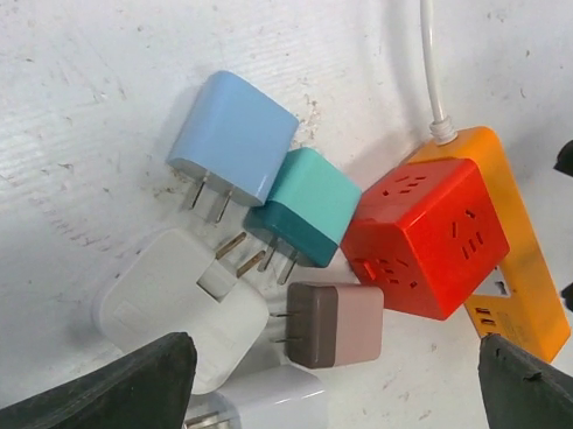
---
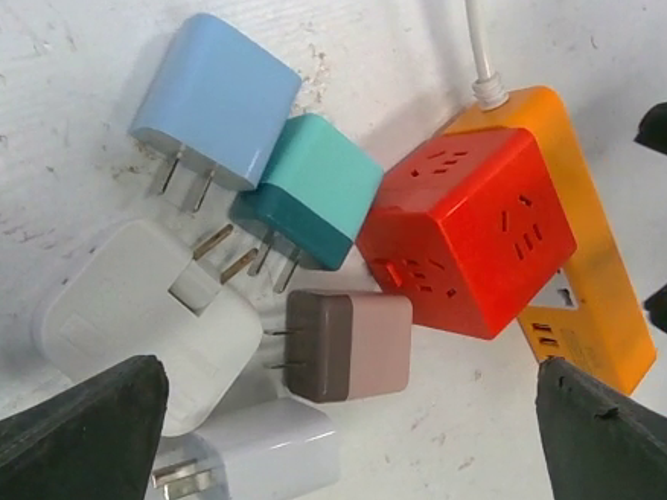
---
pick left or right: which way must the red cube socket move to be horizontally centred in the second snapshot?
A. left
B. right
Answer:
A.
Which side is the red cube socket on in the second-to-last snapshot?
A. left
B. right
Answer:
B.
